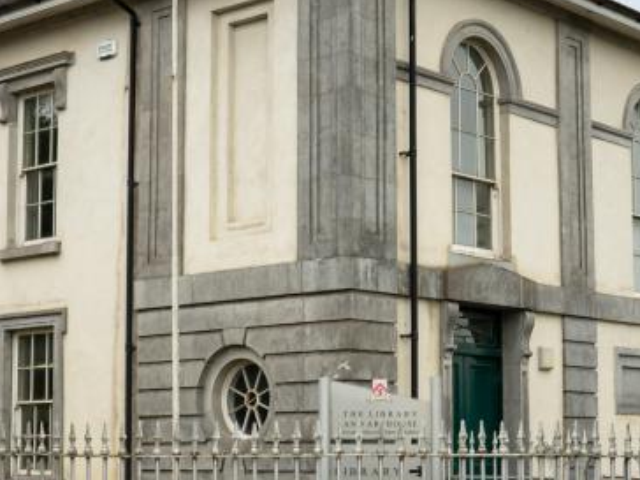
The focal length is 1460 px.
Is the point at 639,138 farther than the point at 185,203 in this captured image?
Yes

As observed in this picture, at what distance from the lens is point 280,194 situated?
15746 mm

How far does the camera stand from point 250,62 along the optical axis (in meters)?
16.5

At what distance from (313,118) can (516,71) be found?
342 centimetres

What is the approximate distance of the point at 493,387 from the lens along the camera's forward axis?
17.2m

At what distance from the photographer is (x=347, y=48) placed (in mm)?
15364

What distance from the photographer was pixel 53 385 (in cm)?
1816

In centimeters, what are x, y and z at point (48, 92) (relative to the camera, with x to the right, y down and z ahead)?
(-351, -191, 1892)

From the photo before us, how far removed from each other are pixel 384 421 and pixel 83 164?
7556 mm

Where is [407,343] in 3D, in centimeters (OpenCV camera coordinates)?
(93, 110, 1555)

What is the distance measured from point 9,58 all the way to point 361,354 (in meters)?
7.28

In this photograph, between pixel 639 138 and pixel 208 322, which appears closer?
pixel 208 322

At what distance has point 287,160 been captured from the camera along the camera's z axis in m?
15.7

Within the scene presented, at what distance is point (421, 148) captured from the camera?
16.2 meters

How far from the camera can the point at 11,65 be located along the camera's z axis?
1923 centimetres

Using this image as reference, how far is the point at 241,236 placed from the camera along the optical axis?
16076mm

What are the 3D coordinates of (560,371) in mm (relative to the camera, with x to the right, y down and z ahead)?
(2929, 1610, 17853)

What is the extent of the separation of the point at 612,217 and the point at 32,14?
7939 mm

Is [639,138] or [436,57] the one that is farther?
[639,138]

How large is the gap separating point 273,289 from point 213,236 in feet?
4.07

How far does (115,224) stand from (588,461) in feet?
25.7
